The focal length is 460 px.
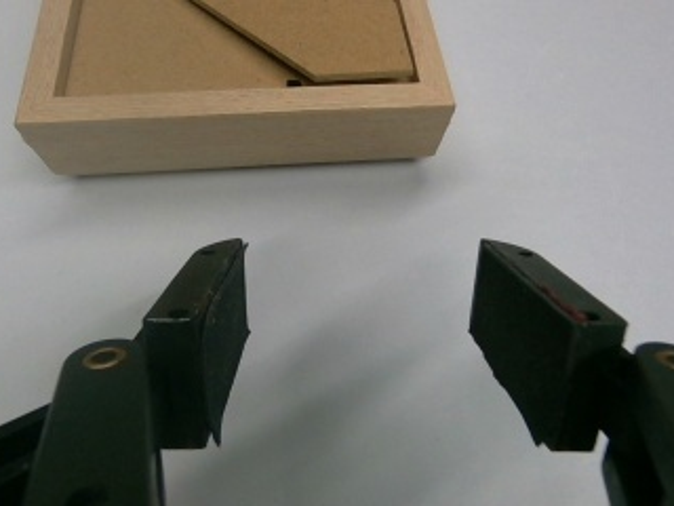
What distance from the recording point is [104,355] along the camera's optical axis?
0.217ft

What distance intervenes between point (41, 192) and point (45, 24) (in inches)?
1.95

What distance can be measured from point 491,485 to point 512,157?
108mm

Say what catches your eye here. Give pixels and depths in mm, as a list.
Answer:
- shallow square pale-wood tray (232,131): 128 mm

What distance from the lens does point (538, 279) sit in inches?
3.22

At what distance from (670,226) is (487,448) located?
104 millimetres

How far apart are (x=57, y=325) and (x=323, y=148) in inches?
3.59

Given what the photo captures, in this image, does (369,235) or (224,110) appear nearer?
(224,110)

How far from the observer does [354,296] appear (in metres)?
0.14

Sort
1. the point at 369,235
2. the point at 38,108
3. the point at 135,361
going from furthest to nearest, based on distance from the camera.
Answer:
the point at 369,235
the point at 38,108
the point at 135,361

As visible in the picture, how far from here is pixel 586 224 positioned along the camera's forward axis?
0.16 metres

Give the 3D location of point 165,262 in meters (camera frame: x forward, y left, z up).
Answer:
(0.134, 0.051, -0.003)

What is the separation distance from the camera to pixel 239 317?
0.09m

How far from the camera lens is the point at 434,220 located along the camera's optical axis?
151mm

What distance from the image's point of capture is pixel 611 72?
0.19m

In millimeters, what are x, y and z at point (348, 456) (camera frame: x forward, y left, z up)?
(117, -3, -52)

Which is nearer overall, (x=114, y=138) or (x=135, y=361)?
(x=135, y=361)

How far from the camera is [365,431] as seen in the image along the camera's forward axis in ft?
0.40
